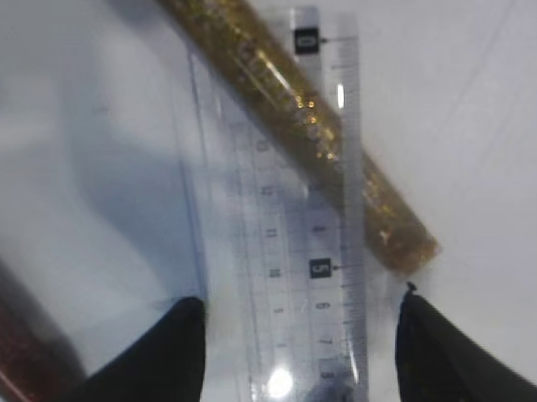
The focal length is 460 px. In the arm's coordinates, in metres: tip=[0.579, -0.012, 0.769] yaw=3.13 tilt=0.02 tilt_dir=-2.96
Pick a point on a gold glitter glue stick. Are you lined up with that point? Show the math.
Gold glitter glue stick: at (234, 40)
Where the gripper would land: (301, 323)
Error right in the image ≈ -0.014 m
Error up in the image ≈ 0.070 m
Image right, in the arm's axes = (cos(yaw), sin(yaw)) = (cos(3.13), sin(3.13)) = (-1.000, 0.012)
Image up, in the arm's axes = (-sin(yaw), cos(yaw)) = (-0.012, -1.000)
Move = error right × image right + error up × image up = -0.014 × (-1.000, 0.012) + 0.070 × (-0.012, -1.000) = (0.013, -0.070) m
Target = tip + move = (0.579, -0.012) + (0.013, -0.070) = (0.592, -0.082) m
Distance to move = √(0.013² + (-0.070)²) = 0.071 m
Lined up (within 0.02 m)? 0.071 ≥ 0.02, so no
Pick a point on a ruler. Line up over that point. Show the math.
Ruler: at (297, 276)
Where the gripper would land: (301, 323)
Error right in the image ≈ -0.001 m
Error up in the image ≈ 0.014 m
Image right, in the arm's axes = (cos(yaw), sin(yaw)) = (cos(3.13), sin(3.13)) = (-1.000, 0.012)
Image up, in the arm's axes = (-sin(yaw), cos(yaw)) = (-0.012, -1.000)
Move = error right × image right + error up × image up = -0.001 × (-1.000, 0.012) + 0.014 × (-0.012, -1.000) = (0.001, -0.014) m
Target = tip + move = (0.579, -0.012) + (0.001, -0.014) = (0.580, -0.026) m
Distance to move = √(0.001² + (-0.014)²) = 0.014 m
Lined up before moving (within 0.02 m)? 0.014 < 0.02, so yes
